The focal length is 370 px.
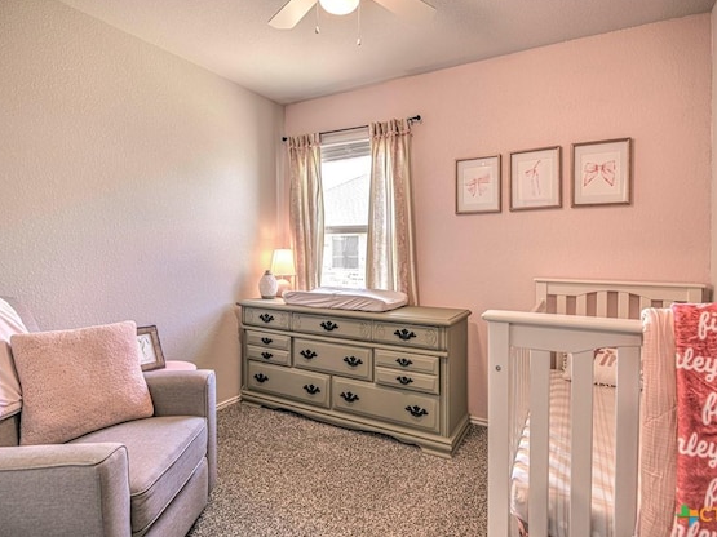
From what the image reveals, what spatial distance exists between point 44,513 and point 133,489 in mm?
224

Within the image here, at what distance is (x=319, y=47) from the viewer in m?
2.35

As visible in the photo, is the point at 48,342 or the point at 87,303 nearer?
the point at 48,342

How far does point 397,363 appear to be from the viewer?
2298 mm

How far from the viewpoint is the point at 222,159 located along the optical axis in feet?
9.39

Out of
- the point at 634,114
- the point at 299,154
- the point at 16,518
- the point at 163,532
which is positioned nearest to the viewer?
the point at 16,518

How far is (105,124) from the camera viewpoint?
2.18 metres

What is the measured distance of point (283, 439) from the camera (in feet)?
7.73

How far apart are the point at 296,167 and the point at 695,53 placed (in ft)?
8.88

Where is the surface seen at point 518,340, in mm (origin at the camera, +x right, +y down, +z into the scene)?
(441, 197, 992)

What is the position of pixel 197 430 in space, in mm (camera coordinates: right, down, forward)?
(-685, 691, 1601)

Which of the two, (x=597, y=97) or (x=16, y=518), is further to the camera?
(x=597, y=97)

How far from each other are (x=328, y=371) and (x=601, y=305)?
1.77 meters

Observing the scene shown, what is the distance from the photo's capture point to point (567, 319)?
93cm

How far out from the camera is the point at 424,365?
2216mm

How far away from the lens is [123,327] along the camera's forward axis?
5.74 ft

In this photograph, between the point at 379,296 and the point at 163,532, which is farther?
the point at 379,296

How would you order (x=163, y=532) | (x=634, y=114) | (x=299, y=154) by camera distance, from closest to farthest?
(x=163, y=532), (x=634, y=114), (x=299, y=154)

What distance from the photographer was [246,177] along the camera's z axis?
306 cm

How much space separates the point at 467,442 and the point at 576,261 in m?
1.33

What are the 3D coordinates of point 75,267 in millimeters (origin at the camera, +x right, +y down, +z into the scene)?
(-1535, -4, 2069)

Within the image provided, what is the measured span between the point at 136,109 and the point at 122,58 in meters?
0.28

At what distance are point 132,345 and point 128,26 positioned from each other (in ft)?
6.05
